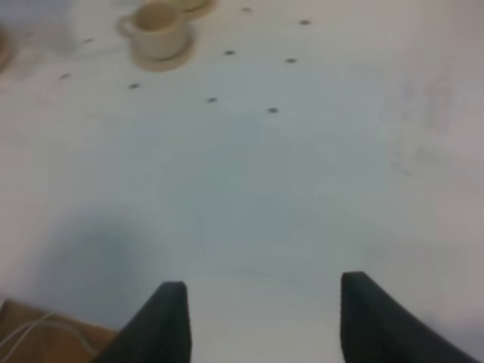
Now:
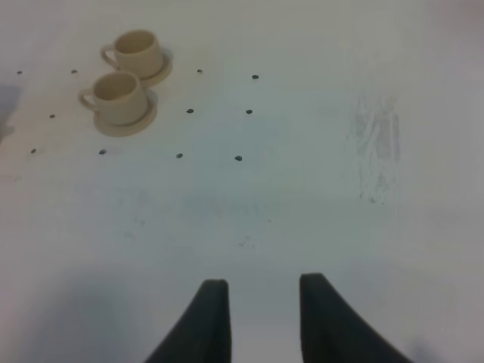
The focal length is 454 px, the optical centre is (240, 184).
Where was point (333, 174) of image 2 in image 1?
[372, 140]
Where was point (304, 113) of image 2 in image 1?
[351, 69]
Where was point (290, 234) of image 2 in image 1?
[316, 198]
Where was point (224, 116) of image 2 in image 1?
[265, 62]
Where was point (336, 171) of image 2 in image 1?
[376, 137]
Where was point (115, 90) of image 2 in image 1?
[154, 20]
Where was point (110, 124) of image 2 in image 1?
[146, 56]
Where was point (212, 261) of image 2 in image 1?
[233, 214]
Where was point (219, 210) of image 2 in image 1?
[246, 163]
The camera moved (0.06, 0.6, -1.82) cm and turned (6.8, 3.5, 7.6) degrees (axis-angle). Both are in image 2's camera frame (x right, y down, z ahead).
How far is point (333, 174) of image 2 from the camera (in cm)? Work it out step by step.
In image 1: (372, 140)
Lens distortion: small
Corrected for the turn = (372, 140) rotated by (-6.8, -3.5, -7.6) degrees = (338, 179)
Shift in x = 338 - 333 = 5 px, too small to triangulate
Estimated depth: about 45.5 cm
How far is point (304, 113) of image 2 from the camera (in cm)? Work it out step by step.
In image 1: (351, 69)
Lens distortion: small
Corrected for the turn = (351, 69) rotated by (-6.8, -3.5, -7.6) degrees = (308, 115)
Shift in x = 308 - 304 = 4 px, too small to triangulate
Estimated depth: about 51.8 cm
